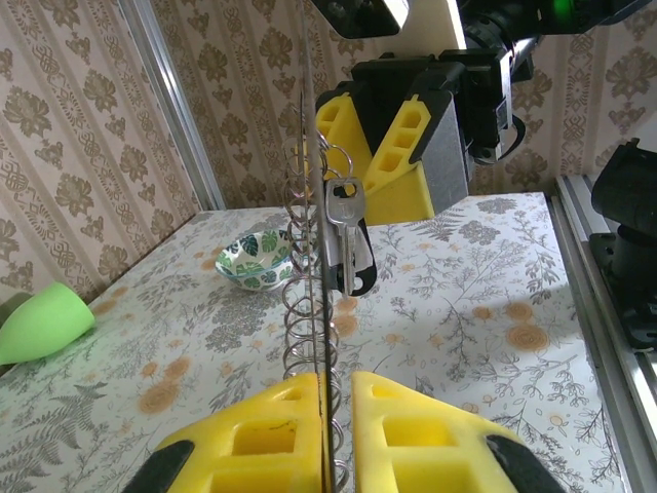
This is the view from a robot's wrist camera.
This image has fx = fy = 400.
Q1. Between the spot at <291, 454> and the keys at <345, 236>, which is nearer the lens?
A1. The spot at <291, 454> is closer.

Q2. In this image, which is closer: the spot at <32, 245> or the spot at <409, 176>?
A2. The spot at <409, 176> is nearer.

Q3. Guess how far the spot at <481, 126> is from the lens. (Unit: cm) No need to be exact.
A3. About 21 centimetres.

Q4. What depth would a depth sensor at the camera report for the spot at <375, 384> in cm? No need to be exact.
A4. Depth: 8 centimetres.

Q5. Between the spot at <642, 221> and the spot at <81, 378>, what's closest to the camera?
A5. That would be the spot at <642, 221>.

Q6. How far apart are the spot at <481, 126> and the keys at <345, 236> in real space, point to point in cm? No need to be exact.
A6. They're about 10 centimetres apart.

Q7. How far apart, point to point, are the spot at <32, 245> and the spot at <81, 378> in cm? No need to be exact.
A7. Approximately 24 centimetres.

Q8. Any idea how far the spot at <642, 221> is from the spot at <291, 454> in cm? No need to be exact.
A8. Roughly 42 centimetres.

